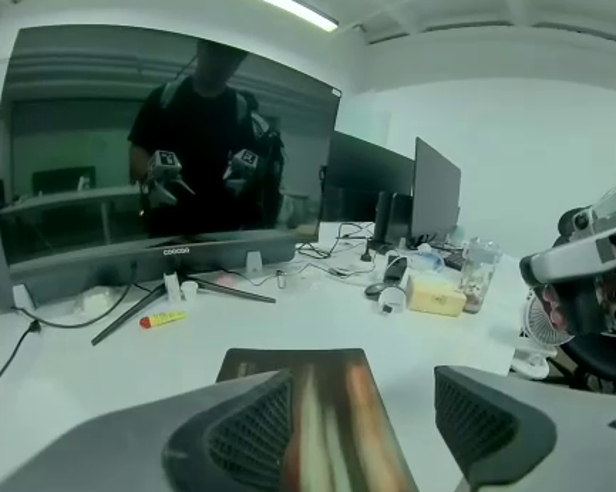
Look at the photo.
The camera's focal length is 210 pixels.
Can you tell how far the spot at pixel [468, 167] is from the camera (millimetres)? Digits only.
1755

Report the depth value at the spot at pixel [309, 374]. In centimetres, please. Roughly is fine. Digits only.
26

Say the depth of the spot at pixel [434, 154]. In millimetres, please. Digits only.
762

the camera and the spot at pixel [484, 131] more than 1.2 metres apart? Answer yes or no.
Yes.

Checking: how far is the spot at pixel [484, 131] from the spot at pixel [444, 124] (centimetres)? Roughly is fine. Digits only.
49

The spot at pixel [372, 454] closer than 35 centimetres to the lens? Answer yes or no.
Yes.

